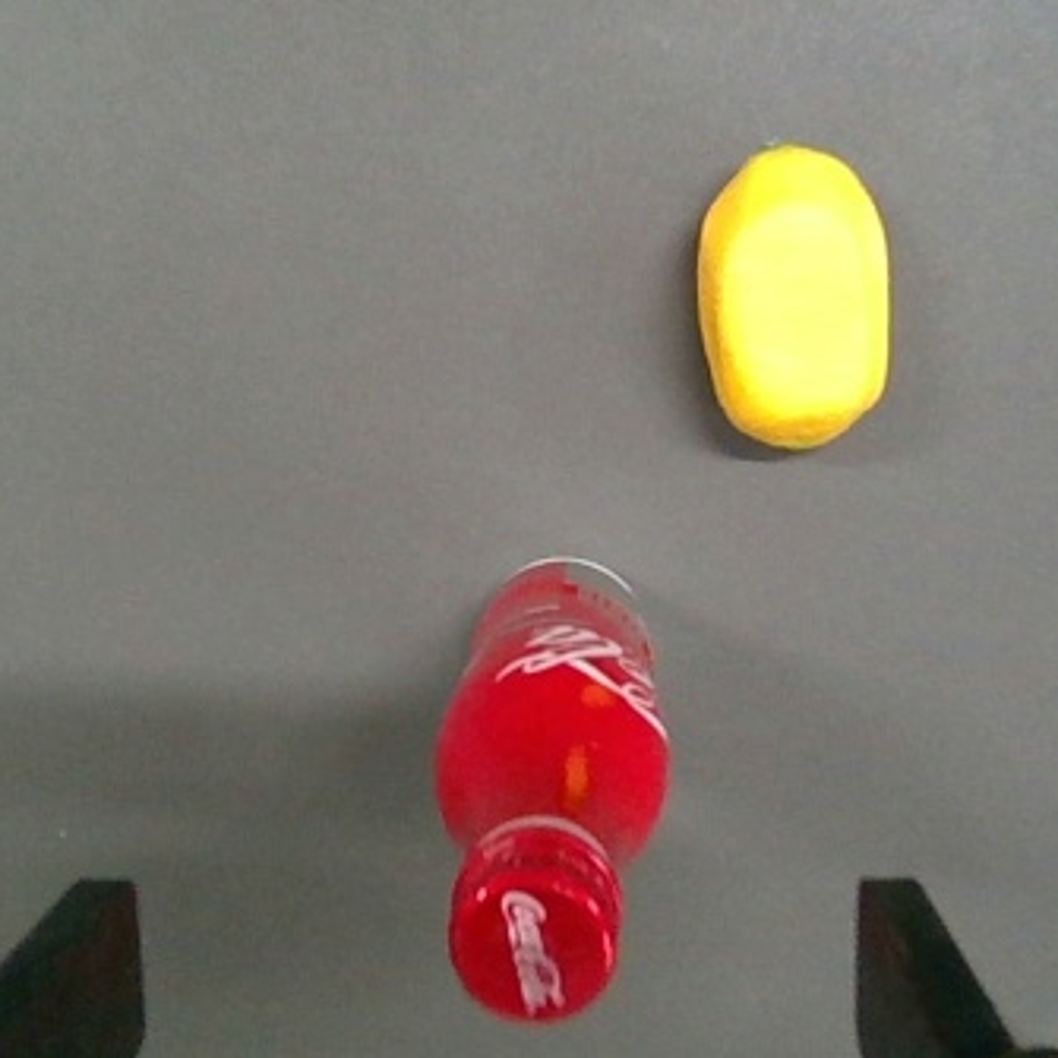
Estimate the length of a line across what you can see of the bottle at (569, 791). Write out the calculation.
Real size: about 4.7 cm
Endpoints: (437, 791), (664, 791)
Size in the image = 664 - 437 = 227 px
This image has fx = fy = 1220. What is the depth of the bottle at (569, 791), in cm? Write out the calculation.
Distance = focal length * real size / size in the image = 1220 * 4.7 / 227 = 25.3 cm
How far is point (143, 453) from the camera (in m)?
0.37
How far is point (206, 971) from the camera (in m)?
0.39
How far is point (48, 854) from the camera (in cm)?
38.5
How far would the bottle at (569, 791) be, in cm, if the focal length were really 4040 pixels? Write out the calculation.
Distance = focal length * real size / size in the image = 4040 * 4.7 / 227 = 83.6 cm
